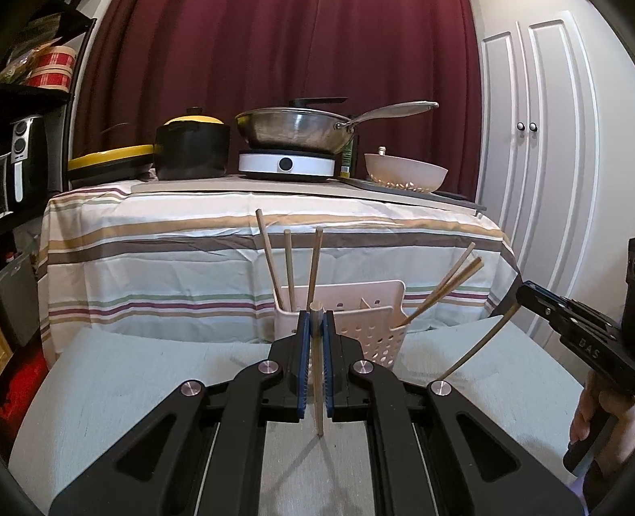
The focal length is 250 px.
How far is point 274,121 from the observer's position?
48.1 centimetres

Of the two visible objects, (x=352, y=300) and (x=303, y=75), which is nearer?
(x=352, y=300)

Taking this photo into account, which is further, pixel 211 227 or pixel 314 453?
pixel 211 227

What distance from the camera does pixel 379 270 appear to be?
19.86 inches

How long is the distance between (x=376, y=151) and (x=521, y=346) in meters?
0.872

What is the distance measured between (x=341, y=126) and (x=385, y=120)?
0.537 m

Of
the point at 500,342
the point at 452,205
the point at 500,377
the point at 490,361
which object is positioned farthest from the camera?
the point at 452,205

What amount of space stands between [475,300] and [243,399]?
665 millimetres

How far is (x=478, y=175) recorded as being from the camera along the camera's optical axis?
0.897 metres

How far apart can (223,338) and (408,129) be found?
3.395 ft

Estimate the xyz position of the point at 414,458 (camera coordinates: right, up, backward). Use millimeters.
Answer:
(22, -46, -40)

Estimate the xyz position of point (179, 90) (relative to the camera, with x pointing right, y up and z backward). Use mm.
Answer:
(-536, 650, -693)

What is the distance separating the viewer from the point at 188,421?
0.160ft

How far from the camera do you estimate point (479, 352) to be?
400mm

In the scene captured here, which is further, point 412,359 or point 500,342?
point 500,342

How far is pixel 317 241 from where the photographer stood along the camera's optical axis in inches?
8.14

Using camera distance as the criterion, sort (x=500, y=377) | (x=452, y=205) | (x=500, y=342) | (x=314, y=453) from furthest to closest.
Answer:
(x=452, y=205) → (x=500, y=342) → (x=500, y=377) → (x=314, y=453)

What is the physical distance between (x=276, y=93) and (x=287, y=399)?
1.027 m

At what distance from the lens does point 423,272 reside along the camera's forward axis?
52.7cm

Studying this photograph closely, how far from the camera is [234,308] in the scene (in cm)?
48.3

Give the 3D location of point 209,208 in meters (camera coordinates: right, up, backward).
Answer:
(-0.200, 0.092, -0.428)

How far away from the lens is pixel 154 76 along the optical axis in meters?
0.631

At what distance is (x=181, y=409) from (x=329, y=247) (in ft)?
1.395
